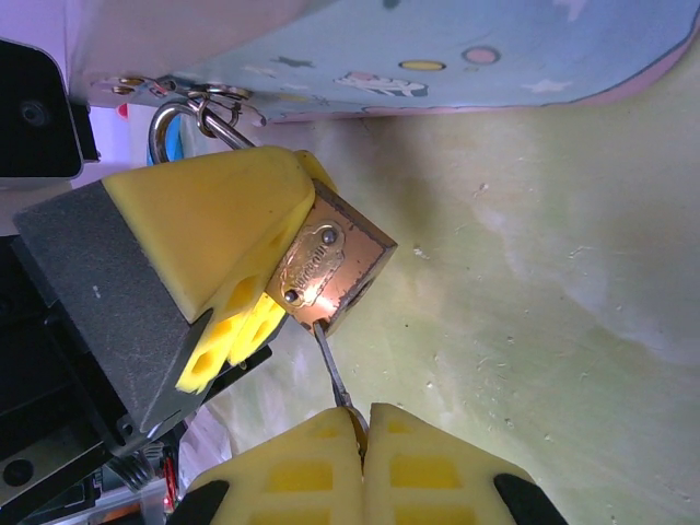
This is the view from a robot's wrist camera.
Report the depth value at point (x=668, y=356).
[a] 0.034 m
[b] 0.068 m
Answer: b
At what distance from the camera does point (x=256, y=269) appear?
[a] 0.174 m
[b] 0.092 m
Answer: b
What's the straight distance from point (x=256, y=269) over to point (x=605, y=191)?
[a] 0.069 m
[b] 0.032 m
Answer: a
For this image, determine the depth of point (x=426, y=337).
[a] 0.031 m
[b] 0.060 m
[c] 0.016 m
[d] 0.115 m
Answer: d
